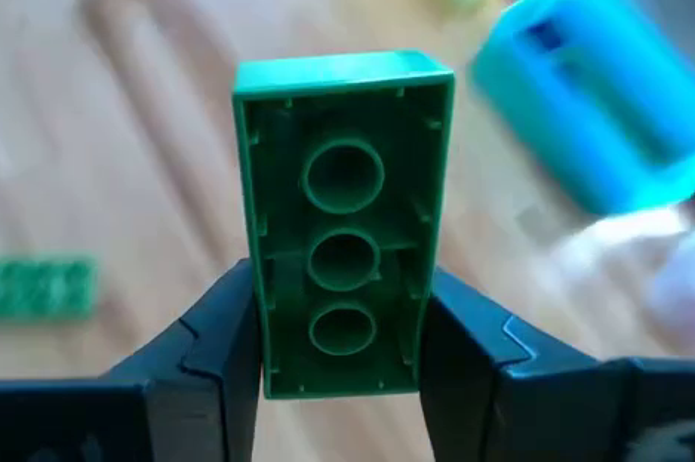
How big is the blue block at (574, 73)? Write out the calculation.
Actual size ≈ 20.2 cm
Endpoints: (511, 8), (692, 193)
Apparent size = √((692 − 511)² + (193 − 8)²) = 259 px
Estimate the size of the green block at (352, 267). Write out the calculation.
Actual size ≈ 6.4 cm
Endpoints: (341, 56), (360, 393)
Apparent size = √((360 − 341)² + (393 − 56)²) = 338 px
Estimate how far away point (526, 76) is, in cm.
36.4
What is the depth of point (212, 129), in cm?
34.2
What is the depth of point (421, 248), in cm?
8.3
